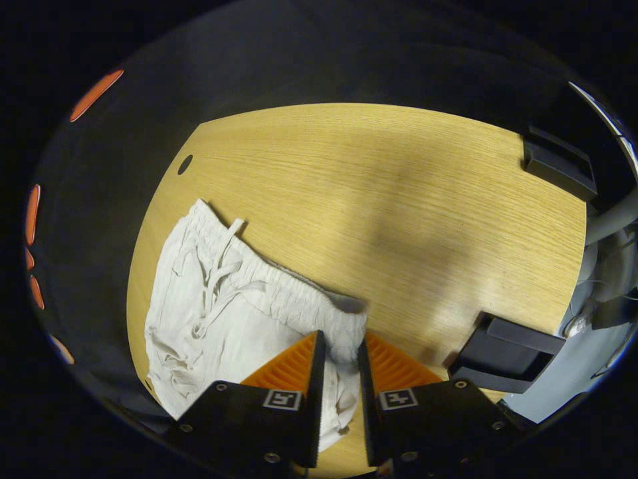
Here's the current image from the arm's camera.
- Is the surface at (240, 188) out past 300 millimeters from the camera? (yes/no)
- no
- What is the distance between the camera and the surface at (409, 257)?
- 135 millimeters
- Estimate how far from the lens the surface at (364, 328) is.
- 122 millimeters
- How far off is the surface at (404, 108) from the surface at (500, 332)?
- 239 millimeters
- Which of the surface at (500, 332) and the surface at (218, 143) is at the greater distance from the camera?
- the surface at (218, 143)
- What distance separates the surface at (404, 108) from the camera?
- 170 millimeters
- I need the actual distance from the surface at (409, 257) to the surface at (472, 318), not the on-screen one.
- 66 millimeters
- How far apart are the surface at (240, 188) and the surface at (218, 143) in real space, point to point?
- 175 millimeters
